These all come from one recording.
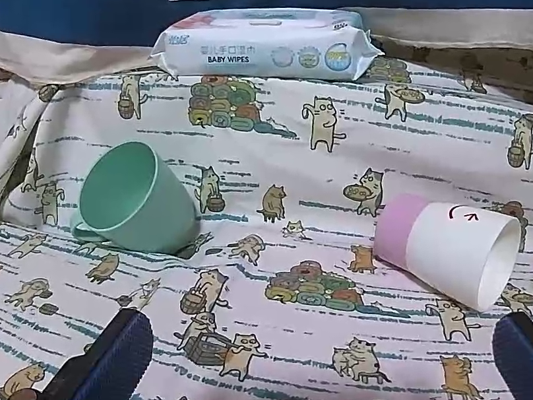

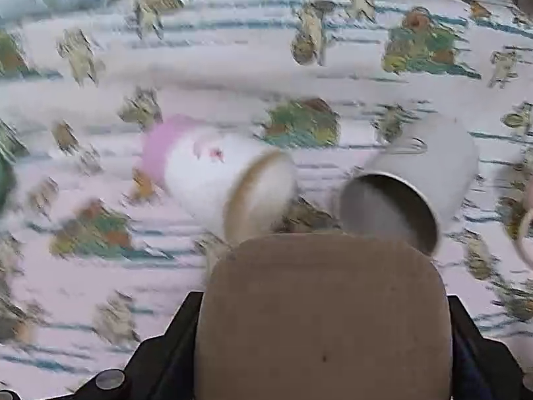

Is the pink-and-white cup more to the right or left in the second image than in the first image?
Left.
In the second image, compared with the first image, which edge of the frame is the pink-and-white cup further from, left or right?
Right.
